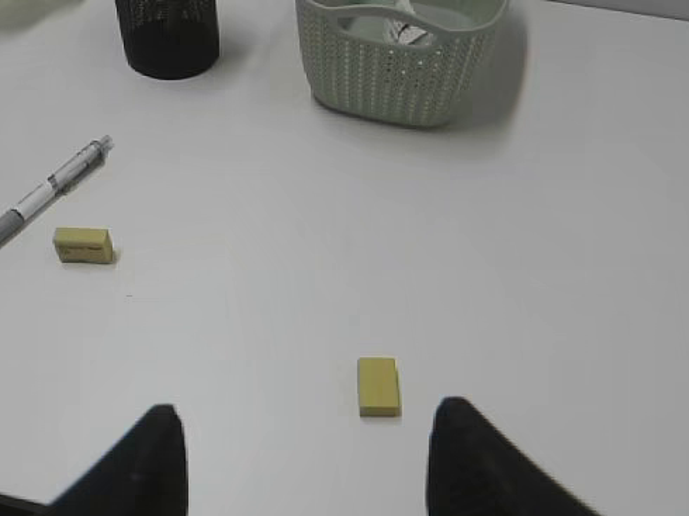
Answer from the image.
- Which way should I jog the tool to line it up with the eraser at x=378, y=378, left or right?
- Hmm, right.
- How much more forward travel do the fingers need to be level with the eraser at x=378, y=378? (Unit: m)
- Around 0.229 m forward.
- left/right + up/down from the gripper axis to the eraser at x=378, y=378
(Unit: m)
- The gripper should go 0.041 m to the right and 0.118 m down.
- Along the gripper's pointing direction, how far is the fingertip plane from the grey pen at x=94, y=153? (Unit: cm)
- 39.6 cm ahead.
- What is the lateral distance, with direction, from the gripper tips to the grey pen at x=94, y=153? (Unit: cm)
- Around 14.5 cm to the left.
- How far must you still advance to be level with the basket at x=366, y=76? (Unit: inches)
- The basket at x=366, y=76 is 16.5 in ahead.
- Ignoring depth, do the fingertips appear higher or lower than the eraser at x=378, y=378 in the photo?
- In the photo, the fingertips appear lower than the eraser at x=378, y=378.
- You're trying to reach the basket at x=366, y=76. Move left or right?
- Right, judging by the image.
